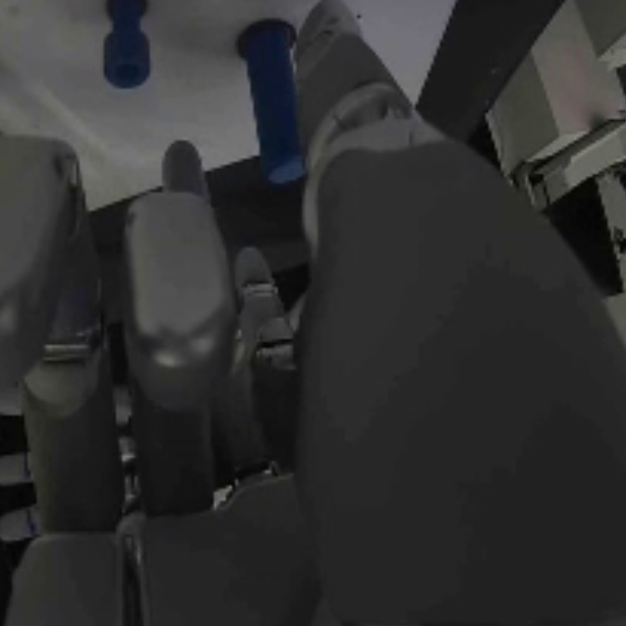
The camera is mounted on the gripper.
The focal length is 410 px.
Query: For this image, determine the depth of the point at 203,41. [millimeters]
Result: Around 125 millimeters
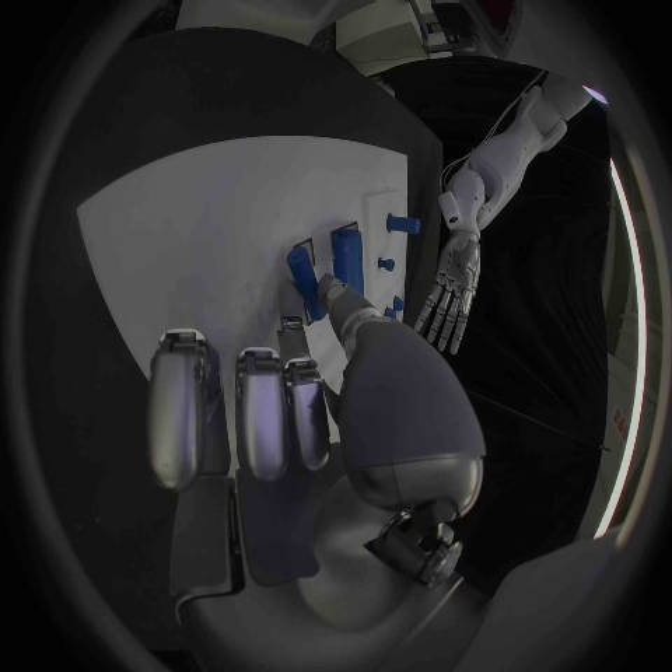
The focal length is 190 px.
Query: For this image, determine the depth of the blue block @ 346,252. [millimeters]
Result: Around 152 millimeters
